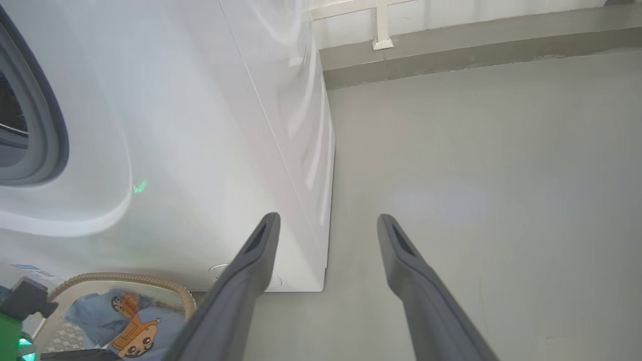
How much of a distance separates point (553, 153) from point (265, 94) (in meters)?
0.618

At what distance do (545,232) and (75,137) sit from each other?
2.084 ft

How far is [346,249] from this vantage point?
460 millimetres

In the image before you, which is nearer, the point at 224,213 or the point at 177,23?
the point at 177,23

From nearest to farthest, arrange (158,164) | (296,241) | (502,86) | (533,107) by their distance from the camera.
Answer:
(158,164)
(296,241)
(533,107)
(502,86)

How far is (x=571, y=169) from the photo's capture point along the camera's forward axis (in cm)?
46.9

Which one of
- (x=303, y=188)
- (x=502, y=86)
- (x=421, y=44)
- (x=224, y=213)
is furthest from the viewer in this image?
(x=421, y=44)

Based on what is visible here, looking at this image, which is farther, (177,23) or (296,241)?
(296,241)

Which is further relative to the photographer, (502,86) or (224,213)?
(502,86)

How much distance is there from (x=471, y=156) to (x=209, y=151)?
0.567m

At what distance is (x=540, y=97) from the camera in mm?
642

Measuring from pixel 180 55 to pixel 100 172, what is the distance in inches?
7.64

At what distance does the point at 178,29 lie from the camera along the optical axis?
12.4 cm

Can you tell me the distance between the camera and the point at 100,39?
0.415ft

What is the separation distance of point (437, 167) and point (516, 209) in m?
0.167

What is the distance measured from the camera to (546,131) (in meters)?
0.553

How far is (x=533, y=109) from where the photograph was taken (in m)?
0.616

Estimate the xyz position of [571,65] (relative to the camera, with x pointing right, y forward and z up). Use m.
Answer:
(0.775, 0.713, 0.357)

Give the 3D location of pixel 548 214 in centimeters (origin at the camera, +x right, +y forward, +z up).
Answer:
(40.5, 41.9, -5.8)

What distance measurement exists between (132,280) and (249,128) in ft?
1.118

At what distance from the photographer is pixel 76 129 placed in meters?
0.202

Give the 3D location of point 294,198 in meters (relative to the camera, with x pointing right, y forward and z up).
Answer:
(-0.028, 0.283, -0.020)

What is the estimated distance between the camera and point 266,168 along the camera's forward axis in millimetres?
216
